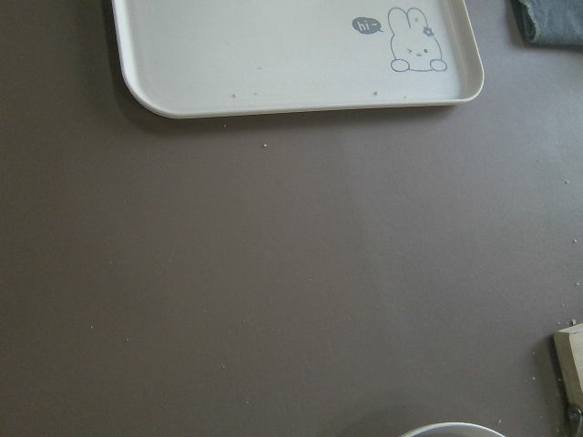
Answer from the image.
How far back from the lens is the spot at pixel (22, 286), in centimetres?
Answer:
24.8
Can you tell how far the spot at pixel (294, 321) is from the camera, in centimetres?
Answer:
29.6
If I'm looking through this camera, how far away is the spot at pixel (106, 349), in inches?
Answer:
10.0
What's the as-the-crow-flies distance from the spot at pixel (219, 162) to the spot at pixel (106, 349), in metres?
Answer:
0.141
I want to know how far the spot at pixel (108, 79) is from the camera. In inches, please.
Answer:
11.3
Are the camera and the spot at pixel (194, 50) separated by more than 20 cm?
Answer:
yes
